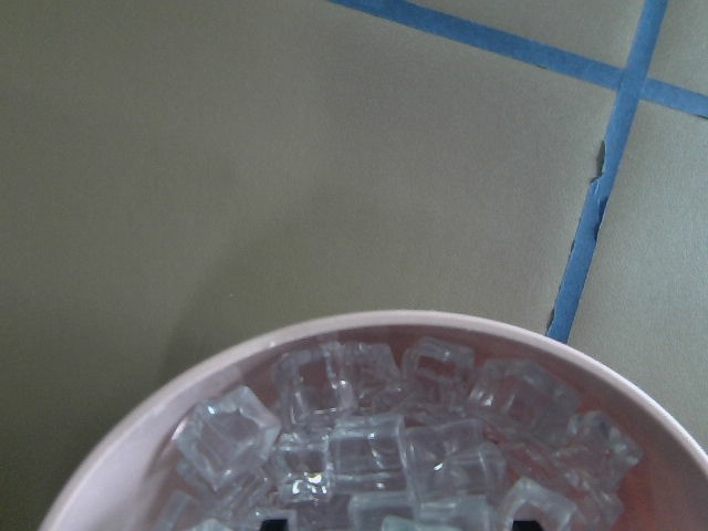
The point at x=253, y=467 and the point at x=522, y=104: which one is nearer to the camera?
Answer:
The point at x=253, y=467.
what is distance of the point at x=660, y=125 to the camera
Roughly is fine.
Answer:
230 mm.
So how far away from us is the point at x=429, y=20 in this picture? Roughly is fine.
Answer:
227 mm.
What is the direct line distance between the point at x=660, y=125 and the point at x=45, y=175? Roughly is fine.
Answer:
274 mm.
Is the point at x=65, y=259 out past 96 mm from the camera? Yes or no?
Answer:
Yes.
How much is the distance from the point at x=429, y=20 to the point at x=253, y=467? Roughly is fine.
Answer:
196 mm.
